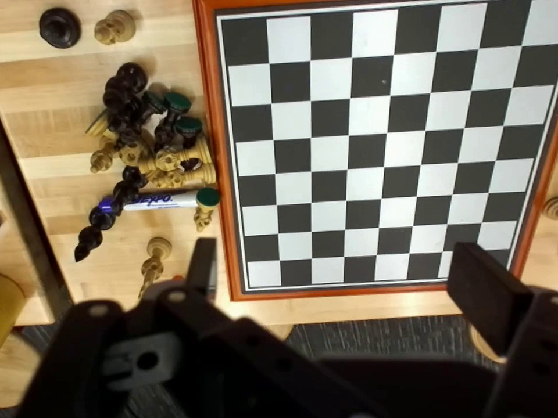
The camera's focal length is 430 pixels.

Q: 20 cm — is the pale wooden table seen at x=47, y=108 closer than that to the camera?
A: no
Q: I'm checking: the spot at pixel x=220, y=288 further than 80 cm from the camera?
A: no
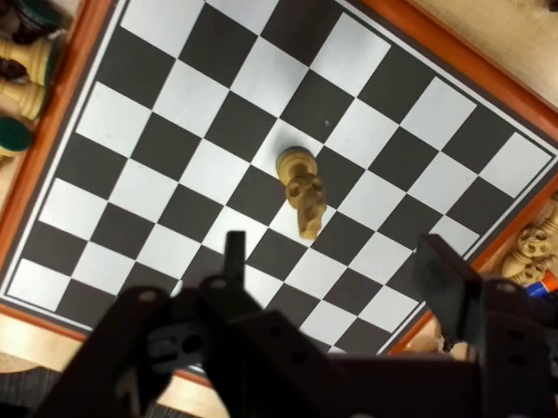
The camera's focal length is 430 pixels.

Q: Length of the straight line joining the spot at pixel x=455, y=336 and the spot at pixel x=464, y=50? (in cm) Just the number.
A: 23.3
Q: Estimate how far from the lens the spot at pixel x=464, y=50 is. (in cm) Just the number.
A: 30.2
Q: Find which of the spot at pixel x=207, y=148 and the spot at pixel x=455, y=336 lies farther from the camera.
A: spot at pixel x=207, y=148
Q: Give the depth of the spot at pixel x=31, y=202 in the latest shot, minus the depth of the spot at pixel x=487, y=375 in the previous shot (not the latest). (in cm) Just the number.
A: 21.4
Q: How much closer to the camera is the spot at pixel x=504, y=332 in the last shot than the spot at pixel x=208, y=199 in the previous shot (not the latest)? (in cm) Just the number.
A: 37.2
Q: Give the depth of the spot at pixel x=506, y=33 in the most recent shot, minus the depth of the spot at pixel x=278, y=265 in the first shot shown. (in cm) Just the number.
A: -21.3
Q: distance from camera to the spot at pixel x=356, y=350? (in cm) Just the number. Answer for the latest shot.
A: 41.4
